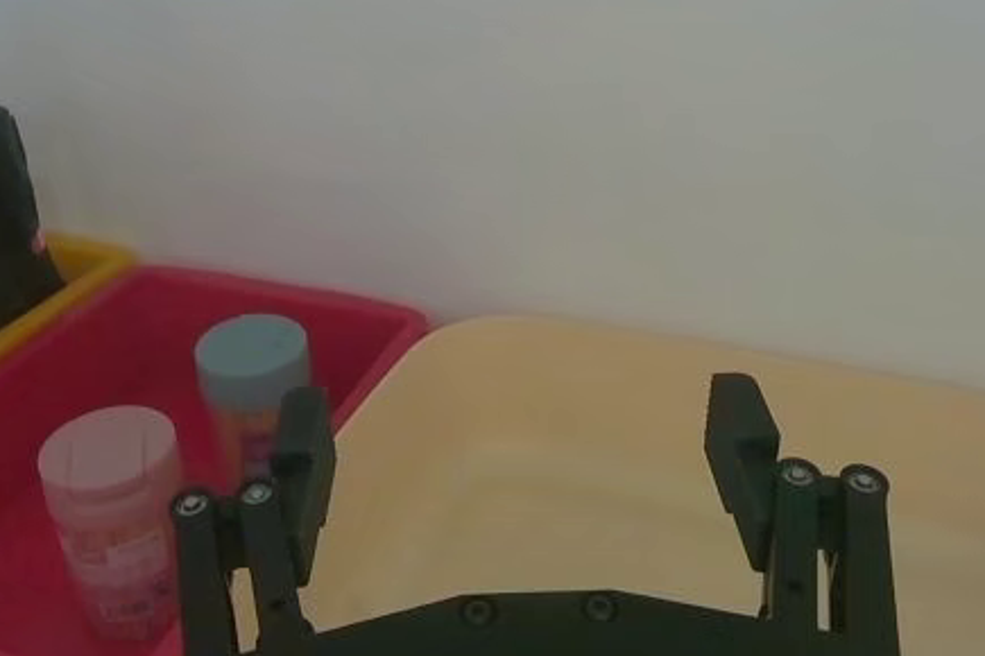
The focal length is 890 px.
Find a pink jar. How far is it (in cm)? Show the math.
Pixel: (109, 467)
Endpoints: (97, 410), (149, 637)
Apparent size = √((149 − 97)² + (637 − 410)²) = 233 px
True size ≈ 9.3 cm
Depth = focal length × true size ÷ apparent size = 890 × 9.3 ÷ 233 = 35.5 cm
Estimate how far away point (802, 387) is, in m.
0.397
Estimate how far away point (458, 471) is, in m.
0.437
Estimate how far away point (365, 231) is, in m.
0.460
